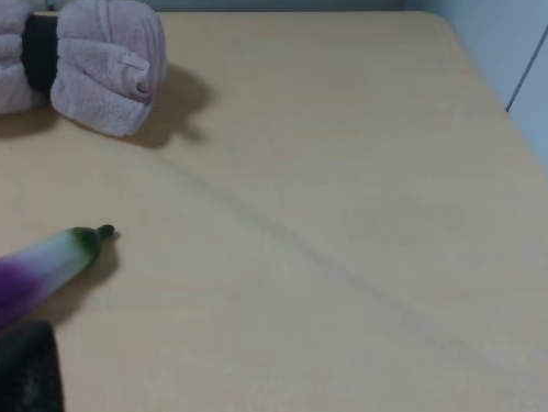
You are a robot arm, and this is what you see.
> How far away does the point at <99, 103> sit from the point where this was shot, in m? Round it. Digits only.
0.52
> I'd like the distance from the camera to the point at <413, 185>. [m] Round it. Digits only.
0.54
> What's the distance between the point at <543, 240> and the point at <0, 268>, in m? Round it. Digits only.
0.39
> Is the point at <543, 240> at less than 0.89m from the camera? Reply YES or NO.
YES
